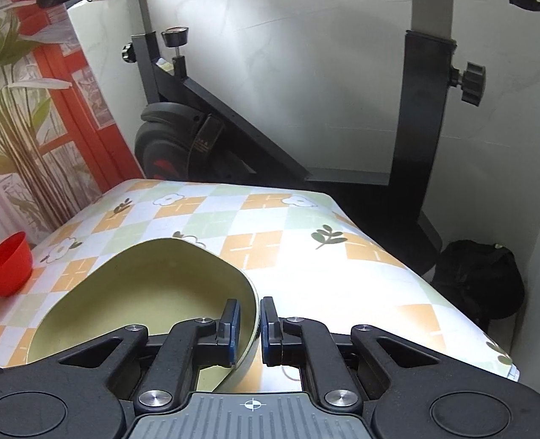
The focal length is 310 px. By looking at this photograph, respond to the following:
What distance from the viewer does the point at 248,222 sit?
0.326 m

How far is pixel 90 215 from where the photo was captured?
460 millimetres

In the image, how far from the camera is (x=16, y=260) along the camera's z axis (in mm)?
324

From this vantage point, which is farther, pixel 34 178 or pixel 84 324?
pixel 34 178

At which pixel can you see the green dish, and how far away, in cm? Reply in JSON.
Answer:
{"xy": [145, 299], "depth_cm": 19.0}

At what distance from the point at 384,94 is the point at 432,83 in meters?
0.355

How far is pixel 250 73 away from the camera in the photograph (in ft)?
2.740

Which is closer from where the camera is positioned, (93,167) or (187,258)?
(187,258)

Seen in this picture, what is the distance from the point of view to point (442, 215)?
709 mm

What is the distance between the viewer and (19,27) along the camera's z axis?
16.13 inches

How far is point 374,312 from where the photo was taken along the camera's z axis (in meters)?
0.191

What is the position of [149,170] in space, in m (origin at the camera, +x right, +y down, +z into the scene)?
(-0.343, -0.143, 0.854)

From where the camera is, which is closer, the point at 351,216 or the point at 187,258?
the point at 187,258

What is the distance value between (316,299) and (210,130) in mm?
491

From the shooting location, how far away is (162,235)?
338 millimetres

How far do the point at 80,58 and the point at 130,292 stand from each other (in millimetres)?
620

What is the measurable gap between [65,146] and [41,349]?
0.570 m

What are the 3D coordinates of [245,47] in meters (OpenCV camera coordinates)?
(-0.062, -0.479, 0.788)
